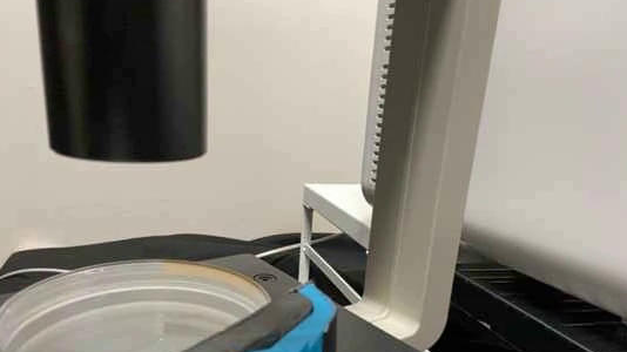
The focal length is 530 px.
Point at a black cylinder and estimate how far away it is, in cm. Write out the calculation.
Pixel: (126, 70)
Endpoints: (42, 63), (206, 63)
Size in the image = 206 - 42 = 164 px
Real size ≈ 4.3 cm
Distance = focal length · real size / size in the image = 530 · 4.3 / 164 = 13.9 cm
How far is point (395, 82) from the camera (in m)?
0.24
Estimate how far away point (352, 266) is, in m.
0.72
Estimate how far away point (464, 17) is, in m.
0.21
